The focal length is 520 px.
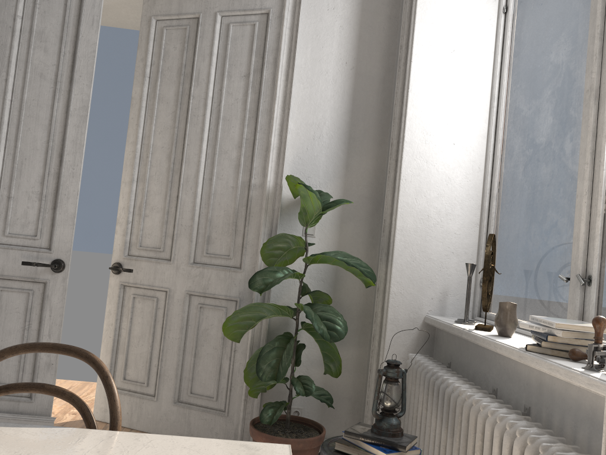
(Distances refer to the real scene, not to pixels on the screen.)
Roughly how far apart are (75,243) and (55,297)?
42615mm

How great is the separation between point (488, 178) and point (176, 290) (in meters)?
1.96

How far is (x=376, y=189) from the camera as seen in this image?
3176 millimetres

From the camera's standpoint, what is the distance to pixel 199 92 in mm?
3338

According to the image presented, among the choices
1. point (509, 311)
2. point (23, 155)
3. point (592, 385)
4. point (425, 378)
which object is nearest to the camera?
point (592, 385)

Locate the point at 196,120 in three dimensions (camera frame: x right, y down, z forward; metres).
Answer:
(-0.67, -0.71, 3.33)

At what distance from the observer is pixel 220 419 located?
310cm

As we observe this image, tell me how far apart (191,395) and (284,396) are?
0.58 meters

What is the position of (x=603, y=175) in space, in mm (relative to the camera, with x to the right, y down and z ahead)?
(1077, -204, 1882)

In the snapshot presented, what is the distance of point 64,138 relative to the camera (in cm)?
309

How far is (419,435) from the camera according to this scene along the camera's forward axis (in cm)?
236

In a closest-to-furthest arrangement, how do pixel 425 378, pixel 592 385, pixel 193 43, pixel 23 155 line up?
pixel 592 385 < pixel 425 378 < pixel 23 155 < pixel 193 43

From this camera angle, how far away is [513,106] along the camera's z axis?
2.70 meters

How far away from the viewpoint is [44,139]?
3.08 m

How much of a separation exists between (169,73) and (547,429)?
2.95 m

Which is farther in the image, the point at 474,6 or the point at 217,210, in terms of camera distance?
the point at 217,210

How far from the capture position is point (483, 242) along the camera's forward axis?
9.17 feet

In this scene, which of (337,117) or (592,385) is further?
(337,117)

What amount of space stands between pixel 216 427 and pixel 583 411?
217 centimetres

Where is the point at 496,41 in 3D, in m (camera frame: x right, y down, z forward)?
(1.06, -1.05, 2.89)

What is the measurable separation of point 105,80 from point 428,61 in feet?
138

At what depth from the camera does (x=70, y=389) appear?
4.01m

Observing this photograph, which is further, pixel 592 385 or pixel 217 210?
pixel 217 210
